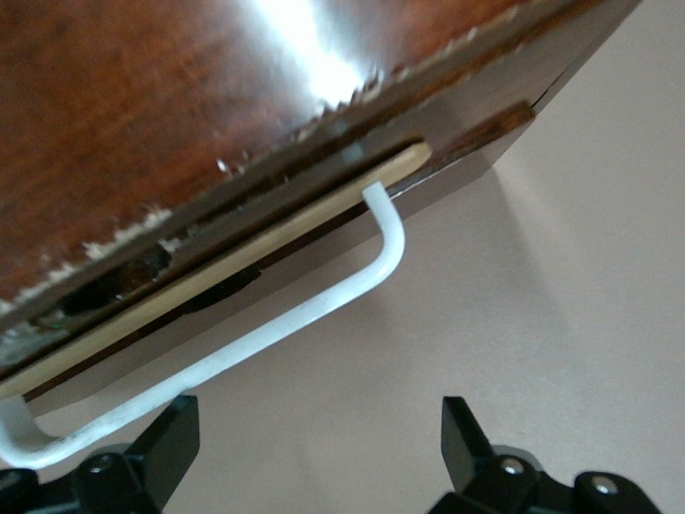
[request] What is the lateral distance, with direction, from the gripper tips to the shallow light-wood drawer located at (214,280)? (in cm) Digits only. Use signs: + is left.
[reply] 3.5
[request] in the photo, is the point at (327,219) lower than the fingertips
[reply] no
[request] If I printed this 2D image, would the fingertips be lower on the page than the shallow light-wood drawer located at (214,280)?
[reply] yes
